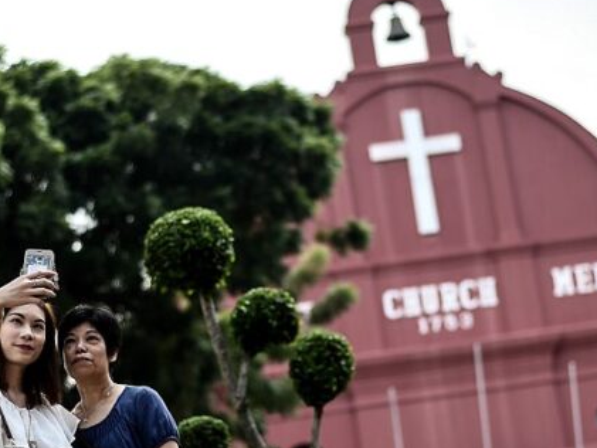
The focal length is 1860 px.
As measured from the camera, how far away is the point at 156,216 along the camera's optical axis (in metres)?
17.9

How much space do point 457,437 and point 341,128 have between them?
4589 mm

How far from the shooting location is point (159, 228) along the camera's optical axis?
9428 millimetres

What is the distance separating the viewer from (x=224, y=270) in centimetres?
947

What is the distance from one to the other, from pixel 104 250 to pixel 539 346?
9.42 m

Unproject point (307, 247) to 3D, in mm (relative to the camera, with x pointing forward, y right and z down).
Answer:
(24149, 110, 304)

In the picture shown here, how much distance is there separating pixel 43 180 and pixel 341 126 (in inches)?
342

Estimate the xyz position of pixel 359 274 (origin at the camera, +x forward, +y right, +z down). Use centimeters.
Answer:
(2596, 85, 70)

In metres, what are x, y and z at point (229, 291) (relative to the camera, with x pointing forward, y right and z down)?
(19.37, -0.72, 0.70)

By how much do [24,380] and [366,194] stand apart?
21917 millimetres

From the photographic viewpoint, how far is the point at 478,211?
1043 inches

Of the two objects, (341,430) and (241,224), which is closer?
(241,224)

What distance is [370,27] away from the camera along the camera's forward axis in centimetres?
2675

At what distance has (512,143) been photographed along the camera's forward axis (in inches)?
1048

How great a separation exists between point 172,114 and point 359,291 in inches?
285

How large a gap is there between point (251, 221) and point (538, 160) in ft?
26.9

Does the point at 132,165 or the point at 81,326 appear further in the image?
the point at 132,165

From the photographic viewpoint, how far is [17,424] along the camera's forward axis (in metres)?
4.12

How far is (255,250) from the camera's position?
19108mm

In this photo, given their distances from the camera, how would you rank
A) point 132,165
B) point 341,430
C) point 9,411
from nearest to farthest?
point 9,411 → point 132,165 → point 341,430

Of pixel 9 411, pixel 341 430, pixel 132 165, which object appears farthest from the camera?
pixel 341 430

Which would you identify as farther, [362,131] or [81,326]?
[362,131]

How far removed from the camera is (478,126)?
2663 centimetres
